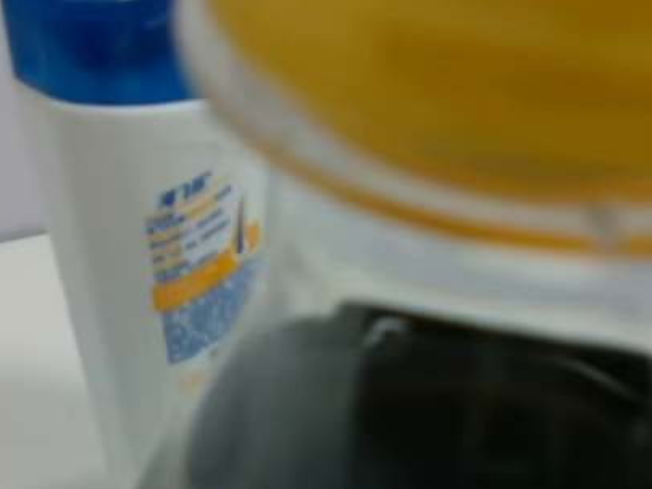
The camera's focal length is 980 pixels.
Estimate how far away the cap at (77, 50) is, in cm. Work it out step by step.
True span ≈ 2.8 cm
Edge pixels: (10, 50), (173, 50)
Span in pixels = 173 − 10 = 163 px
Depth = focal length × true span ÷ span in pixels = 980 × 2.8 ÷ 163 = 16.8 cm
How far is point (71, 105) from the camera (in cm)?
16.9
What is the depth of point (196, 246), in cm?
19.5
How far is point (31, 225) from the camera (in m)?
0.371
